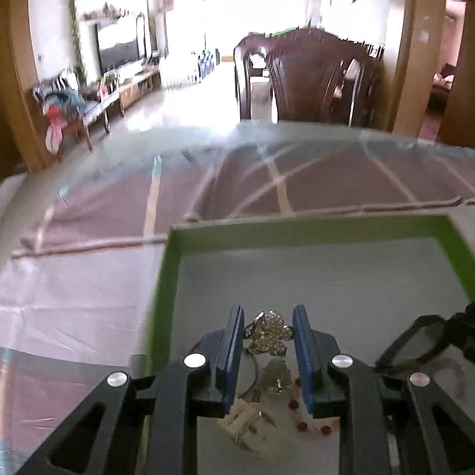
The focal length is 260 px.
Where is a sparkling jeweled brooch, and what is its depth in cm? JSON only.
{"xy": [270, 333], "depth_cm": 12.4}
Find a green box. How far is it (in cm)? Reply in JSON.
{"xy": [472, 266], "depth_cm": 18.8}
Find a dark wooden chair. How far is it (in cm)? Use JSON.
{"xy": [308, 78], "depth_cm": 68.9}
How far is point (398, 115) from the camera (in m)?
1.732
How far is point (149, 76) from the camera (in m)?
3.248
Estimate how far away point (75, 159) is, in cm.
207.4
